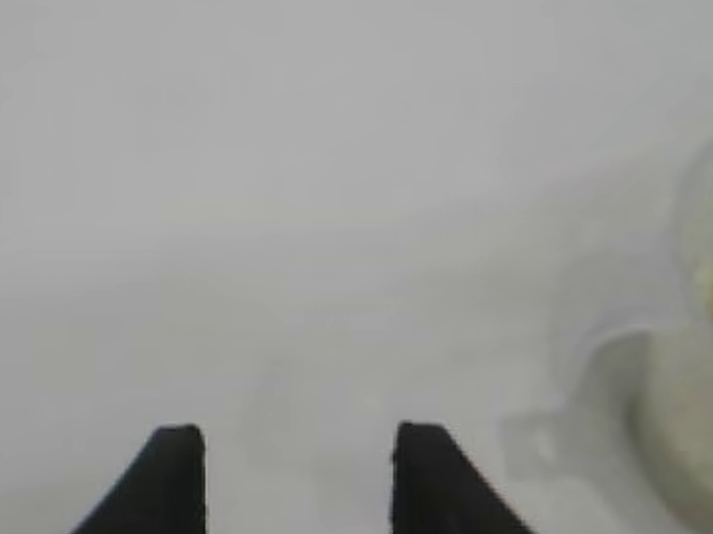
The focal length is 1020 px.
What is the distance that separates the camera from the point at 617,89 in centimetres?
30.5

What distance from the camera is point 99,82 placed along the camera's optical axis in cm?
32.0

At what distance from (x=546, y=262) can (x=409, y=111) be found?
0.066 metres

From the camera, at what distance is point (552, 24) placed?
1.061 ft

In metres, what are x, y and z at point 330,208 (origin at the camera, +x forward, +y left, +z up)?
(0.285, 0.007, 0.016)

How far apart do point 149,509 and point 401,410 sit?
0.154 m

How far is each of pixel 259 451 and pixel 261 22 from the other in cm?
15.3

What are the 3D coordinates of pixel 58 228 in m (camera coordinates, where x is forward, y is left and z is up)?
(0.286, 0.085, 0.011)

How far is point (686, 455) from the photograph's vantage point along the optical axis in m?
0.208

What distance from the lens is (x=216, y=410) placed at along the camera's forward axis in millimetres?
250

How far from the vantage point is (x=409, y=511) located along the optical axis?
0.104 meters

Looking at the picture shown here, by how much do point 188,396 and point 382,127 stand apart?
3.98 inches

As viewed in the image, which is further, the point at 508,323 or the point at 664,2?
the point at 664,2

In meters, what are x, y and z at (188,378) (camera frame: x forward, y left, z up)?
(0.255, 0.042, -0.028)

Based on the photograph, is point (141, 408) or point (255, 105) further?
point (255, 105)

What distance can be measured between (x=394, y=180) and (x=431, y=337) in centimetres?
5.3

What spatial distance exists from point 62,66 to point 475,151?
0.136m

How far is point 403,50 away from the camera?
320 mm

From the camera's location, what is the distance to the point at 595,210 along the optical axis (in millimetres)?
280

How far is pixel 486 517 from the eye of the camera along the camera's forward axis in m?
0.098

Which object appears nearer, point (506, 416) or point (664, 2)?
point (506, 416)
